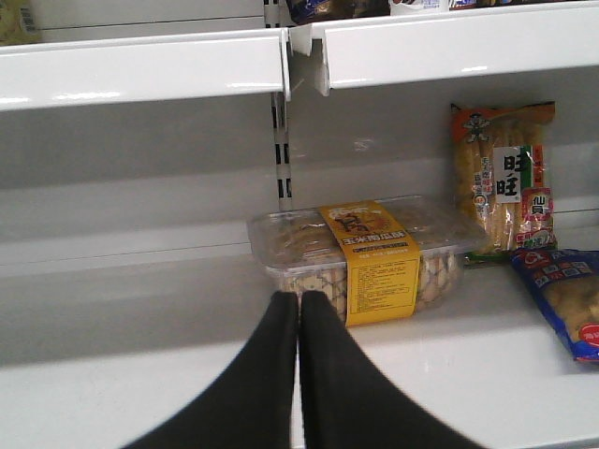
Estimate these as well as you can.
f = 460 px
In camera coordinates, the snack bag seen at (501, 172) has a depth of 58.9 cm.
From the lens, the blue packet seen at (566, 299) is about 46.7 cm away.
From the look of it, the yellow label seen at (370, 253) is 44.9 cm from the camera.
From the snack bag seen at (501, 172) to the blue packet seen at (566, 299) it is 18.5 cm.
In camera coordinates, point (264, 336) has a depth of 9.1 cm.
The photo places point (208, 404) at a depth of 6.8 cm.
